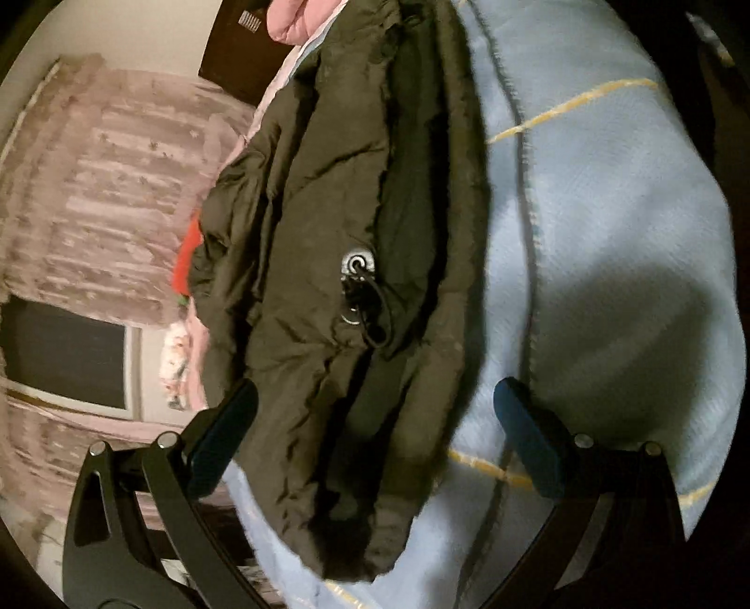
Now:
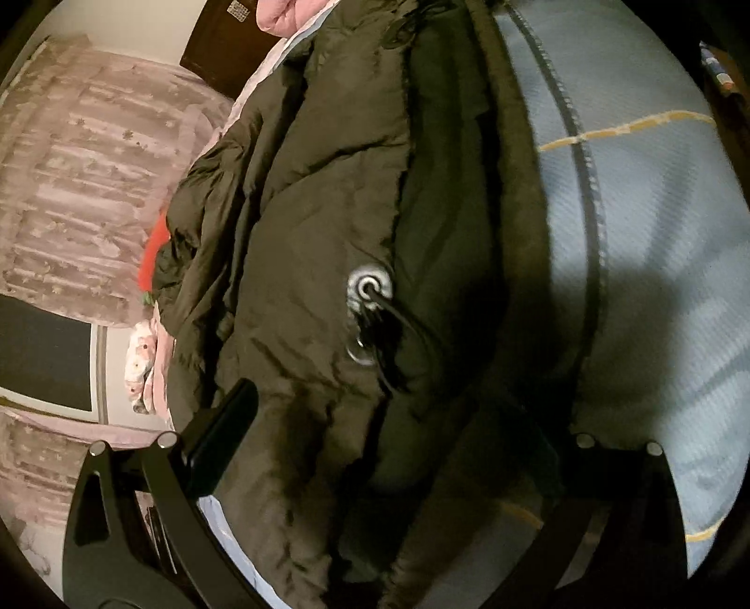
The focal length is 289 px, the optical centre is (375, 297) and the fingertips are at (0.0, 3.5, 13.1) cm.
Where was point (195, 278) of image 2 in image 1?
[227, 274]
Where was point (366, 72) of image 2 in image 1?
[358, 86]
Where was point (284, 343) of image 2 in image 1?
[298, 317]
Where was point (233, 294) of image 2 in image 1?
[261, 284]
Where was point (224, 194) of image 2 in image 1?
[250, 199]
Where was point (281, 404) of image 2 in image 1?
[294, 363]
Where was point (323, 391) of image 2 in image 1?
[324, 349]
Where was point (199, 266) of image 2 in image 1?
[230, 263]
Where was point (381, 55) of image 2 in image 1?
[370, 70]
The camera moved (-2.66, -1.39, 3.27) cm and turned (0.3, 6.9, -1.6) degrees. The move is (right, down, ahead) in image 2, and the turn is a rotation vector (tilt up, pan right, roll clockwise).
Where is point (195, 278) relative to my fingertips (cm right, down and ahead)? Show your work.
Same point in image 1: (227, 274)
Lens distortion: too large to triangulate
Estimated depth ≈ 25.5 cm
Right of the camera ≈ -18.4 cm
Down from the camera ≈ -1.9 cm
From the fingertips = (right, down, depth) − fingertips = (-18.4, -1.9, 25.5) − (0.0, 3.5, 13.1) = (-18.4, -5.4, 12.4) cm
Between the fingers? no
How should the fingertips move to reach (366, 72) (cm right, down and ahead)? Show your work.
Same point in image 1: (358, 86)
Lens distortion: large, but it mostly cancels out here
Without the rotation = (358, 86) rotated by (-0.3, -6.9, 1.6) degrees = (329, 85)
Disparity in x = 329 − 366 = -37 px
Pixels from centre = 329 − 375 = -46 px
Depth = (focal length × move right − pixels from centre × move ahead) ÷ disparity = (289 × (-2.66) − (-46) × 3.27) ÷ (-37) = (-768.74 − (-150.42)) ÷ (-37) = -618.32 ÷ (-37) = 16.7 cm
Right of the camera ≈ -0.7 cm
Down from the camera ≈ -16.9 cm
From the fingertips = (right, down, depth) − fingertips = (-0.7, -16.9, 16.7) − (0.0, 3.5, 13.1) = (-0.7, -20.4, 3.6) cm
Between the fingers? no
